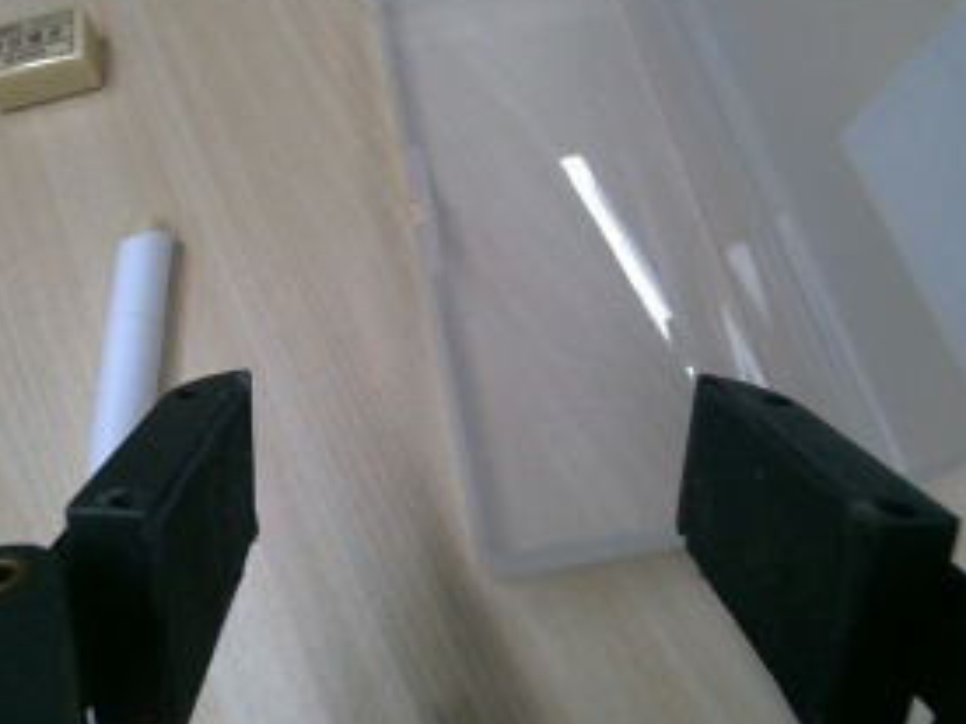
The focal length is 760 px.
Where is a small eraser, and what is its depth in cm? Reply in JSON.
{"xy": [36, 50], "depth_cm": 21.1}
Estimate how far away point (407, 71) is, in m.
0.211
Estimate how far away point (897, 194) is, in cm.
13.1
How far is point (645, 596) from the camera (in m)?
0.148
